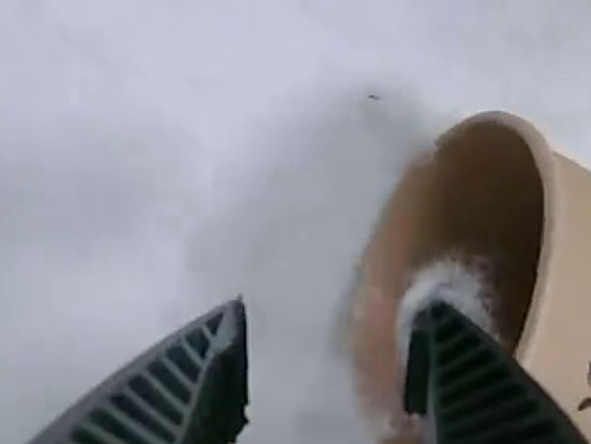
How far does the camera sit from the point at (x=207, y=240)?
Answer:
approximately 190 millimeters
Quick one: depth of the point at (x=90, y=318)?
Answer:
approximately 197 millimeters
Estimate the camera's range to the point at (x=35, y=120).
Answer:
approximately 170 millimeters
How far are the point at (x=35, y=120) and the point at (x=90, y=318) from each other?
Answer:
approximately 54 millimeters
Checking: how far is the point at (x=527, y=396) from my camera right now?
Answer:
approximately 105 millimeters
What's the camera-distance offset of the point at (x=300, y=352) beyond the point at (x=149, y=404)?
Answer:
approximately 104 millimeters
What is the distance between the point at (x=527, y=396) and the point at (x=382, y=229), measured point to point?
Answer:
approximately 88 millimeters
